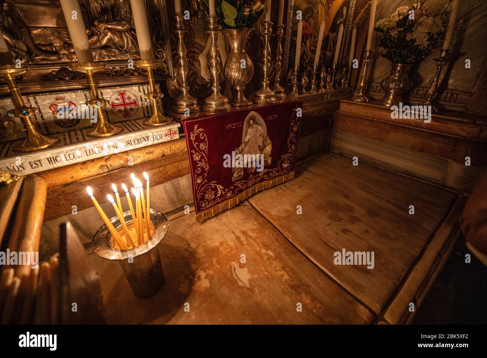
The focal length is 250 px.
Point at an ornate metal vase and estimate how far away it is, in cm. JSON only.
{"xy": [238, 65], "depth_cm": 106.0}
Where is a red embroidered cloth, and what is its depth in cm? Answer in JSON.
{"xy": [240, 154], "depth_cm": 112.2}
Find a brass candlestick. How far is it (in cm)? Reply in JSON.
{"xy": [183, 71], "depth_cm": 100.0}
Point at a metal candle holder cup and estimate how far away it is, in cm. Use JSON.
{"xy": [138, 257], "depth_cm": 70.3}
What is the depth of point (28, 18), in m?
0.764
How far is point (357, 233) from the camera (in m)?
1.022
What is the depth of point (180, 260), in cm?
91.5
